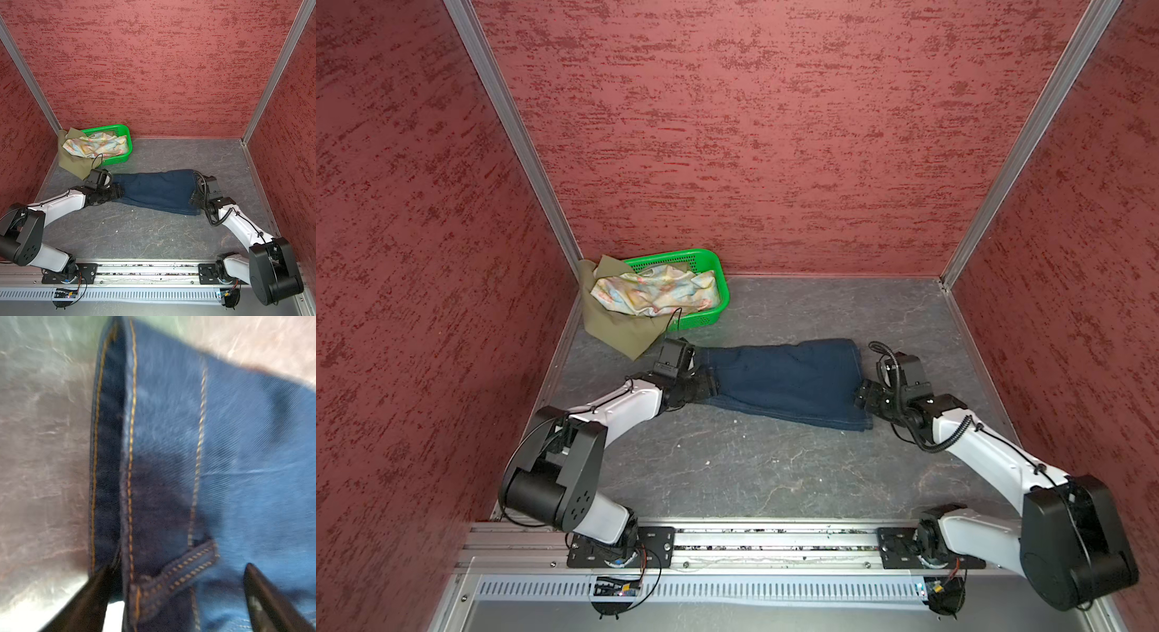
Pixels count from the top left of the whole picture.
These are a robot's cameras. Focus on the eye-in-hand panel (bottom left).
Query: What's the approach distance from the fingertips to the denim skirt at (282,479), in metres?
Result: Around 0.055 m to go.
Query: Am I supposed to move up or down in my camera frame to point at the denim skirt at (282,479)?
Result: Up.
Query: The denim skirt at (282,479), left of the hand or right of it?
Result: Pretty sure it's right.
